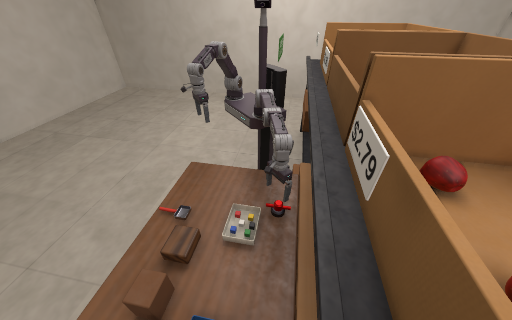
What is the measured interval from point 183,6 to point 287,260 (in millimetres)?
4766

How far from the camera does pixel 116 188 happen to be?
2.26 metres

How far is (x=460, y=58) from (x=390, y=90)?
0.21m

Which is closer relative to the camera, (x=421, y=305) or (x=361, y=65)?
(x=421, y=305)

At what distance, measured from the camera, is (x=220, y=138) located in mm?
3115

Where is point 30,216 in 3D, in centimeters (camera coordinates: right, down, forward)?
(-216.0, 54.1, 195.6)

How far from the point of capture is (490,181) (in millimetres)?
786

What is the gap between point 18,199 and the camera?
212.8cm

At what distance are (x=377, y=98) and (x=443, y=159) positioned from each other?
12.23 inches

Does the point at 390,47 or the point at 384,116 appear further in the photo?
the point at 390,47

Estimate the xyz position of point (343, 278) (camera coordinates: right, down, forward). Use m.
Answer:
(0.225, 0.304, 0.524)

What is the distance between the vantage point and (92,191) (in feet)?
7.29

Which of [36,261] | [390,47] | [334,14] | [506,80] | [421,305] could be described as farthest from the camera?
[334,14]

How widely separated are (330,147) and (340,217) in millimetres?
430

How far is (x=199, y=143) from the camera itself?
300.1cm

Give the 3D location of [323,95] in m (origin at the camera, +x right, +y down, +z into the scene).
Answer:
(0.531, -0.507, 1.605)

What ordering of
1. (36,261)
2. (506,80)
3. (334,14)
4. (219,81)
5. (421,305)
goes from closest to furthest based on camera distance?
1. (421,305)
2. (506,80)
3. (36,261)
4. (334,14)
5. (219,81)

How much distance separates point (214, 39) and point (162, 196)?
3437mm

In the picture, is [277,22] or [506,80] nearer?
[506,80]

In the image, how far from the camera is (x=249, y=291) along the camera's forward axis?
0.72 m

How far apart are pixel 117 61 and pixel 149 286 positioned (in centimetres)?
574.7

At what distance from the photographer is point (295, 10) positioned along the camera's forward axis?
360.6cm

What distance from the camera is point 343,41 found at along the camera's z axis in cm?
151.6
